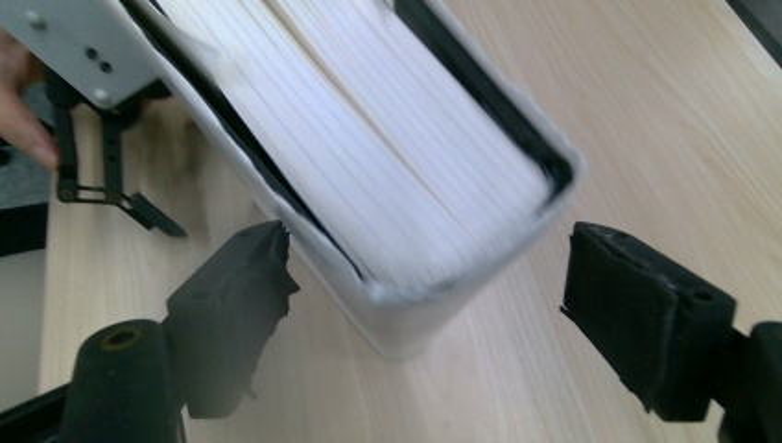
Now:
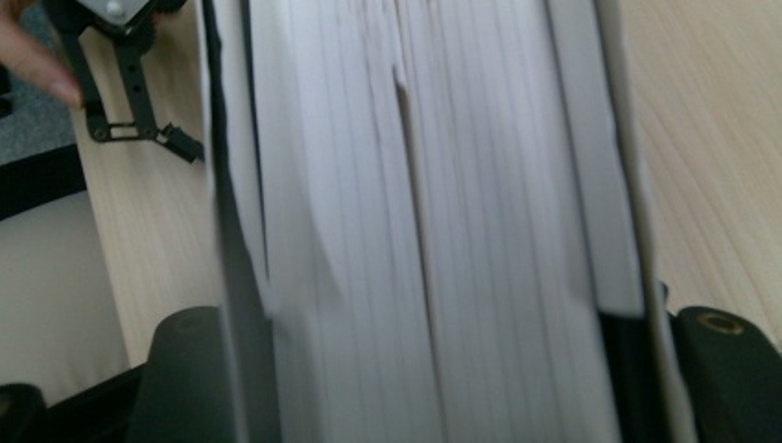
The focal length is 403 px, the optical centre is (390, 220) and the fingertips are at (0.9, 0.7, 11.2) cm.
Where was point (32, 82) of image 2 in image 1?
[15, 143]
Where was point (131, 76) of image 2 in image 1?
[110, 148]
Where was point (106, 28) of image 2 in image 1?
[96, 108]
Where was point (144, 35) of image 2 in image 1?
[130, 116]
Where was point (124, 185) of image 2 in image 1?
[84, 245]
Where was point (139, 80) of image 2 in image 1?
[115, 152]
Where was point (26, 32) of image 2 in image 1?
[22, 103]
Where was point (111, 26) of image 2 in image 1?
[99, 108]
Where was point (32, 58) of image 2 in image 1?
[19, 123]
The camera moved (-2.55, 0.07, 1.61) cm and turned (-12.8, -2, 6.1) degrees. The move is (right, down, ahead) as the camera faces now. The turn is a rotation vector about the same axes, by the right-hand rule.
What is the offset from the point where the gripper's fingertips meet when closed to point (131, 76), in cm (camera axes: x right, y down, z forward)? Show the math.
In image 1: (110, 148)
Lens distortion: small
Without the rotation = (110, 148) rotated by (12.8, 2, -6.1) degrees = (104, 84)
Parallax in x = 104 - 131 = -27 px
Pixels from centre = 104 - 390 = -286 px
Depth = (focal length · move right - pixels from centre · move ahead) / parallax = (403 · (-2.55) - (-286) · 1.61) / (-27) = (-1027.65 - (-460.46)) / (-27) = -567.19 / (-27) = 21.0 cm
Right of the camera ≈ -13.6 cm
Down from the camera ≈ -7.7 cm
Offset = (right, down, depth) - fingertips = (-13.6, -7.7, 21.0) - (0.9, 0.7, 11.2) = (-14.5, -8.4, 9.8) cm
Between the fingers? no
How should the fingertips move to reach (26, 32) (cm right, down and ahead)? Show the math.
In image 1: (22, 103)
Lens distortion: small, but the parallax is too slight for a reliable depth
Depth ≈ 19.9 cm
Right of the camera ≈ -18.1 cm
Down from the camera ≈ -9.4 cm
Offset = (right, down, depth) - fingertips = (-18.1, -9.4, 19.9) - (0.9, 0.7, 11.2) = (-19.0, -10.1, 8.7) cm
Between the fingers? no
